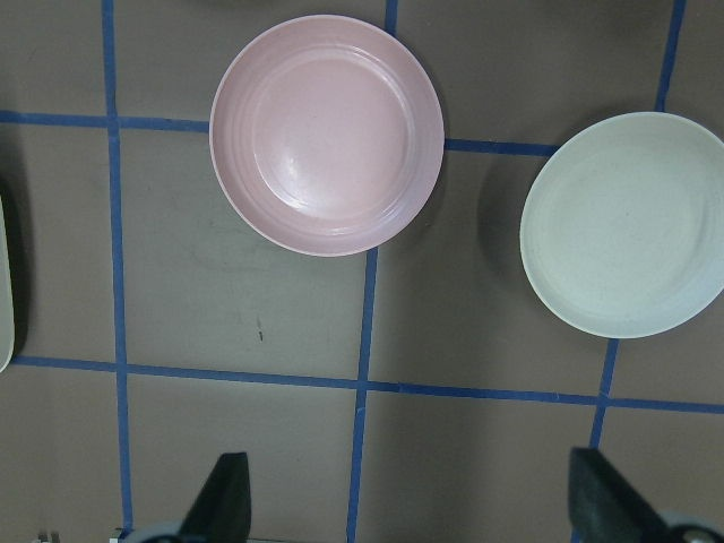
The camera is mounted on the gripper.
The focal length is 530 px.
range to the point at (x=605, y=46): 44.1 cm
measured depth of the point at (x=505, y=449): 53.6 cm
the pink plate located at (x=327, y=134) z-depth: 46.2 cm
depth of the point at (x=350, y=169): 46.9 cm
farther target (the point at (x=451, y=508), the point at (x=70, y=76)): the point at (x=451, y=508)
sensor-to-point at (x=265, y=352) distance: 51.5 cm
